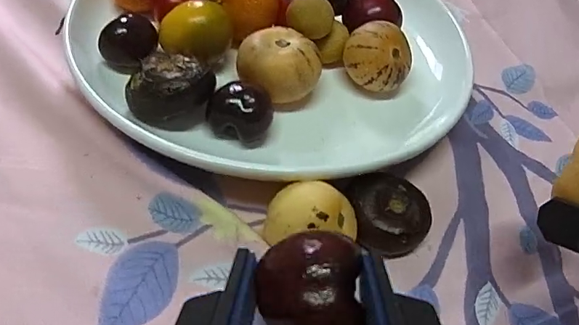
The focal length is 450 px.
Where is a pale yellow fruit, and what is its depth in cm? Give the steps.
Position in the image: (310, 210)
Edges: (266, 213), (354, 210)
Apparent size = √((354 − 266)² + (213 − 210)²) = 88 px
True size ≈ 3.8 cm
Distance = focal length × true size ÷ apparent size = 450 × 3.8 ÷ 88 = 19.4 cm
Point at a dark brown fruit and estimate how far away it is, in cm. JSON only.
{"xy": [393, 212], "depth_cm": 20.3}
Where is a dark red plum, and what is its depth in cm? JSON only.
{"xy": [310, 289], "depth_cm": 11.4}
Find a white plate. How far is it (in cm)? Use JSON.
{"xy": [365, 144], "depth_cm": 24.4}
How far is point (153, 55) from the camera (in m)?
0.22
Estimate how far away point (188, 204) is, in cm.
19.9
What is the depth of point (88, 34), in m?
0.24
